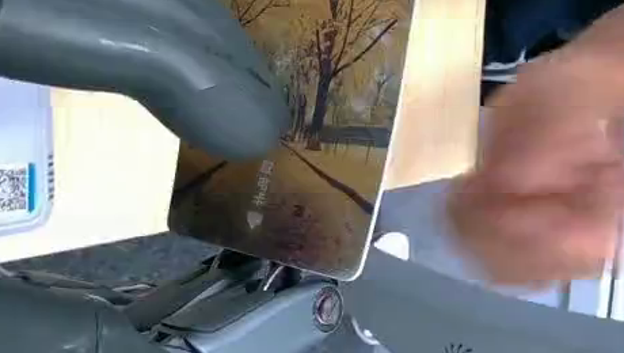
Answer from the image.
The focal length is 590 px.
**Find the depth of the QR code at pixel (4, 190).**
24.3cm.

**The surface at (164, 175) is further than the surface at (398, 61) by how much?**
22.8cm.

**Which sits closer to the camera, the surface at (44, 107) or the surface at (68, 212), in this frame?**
The surface at (44, 107).

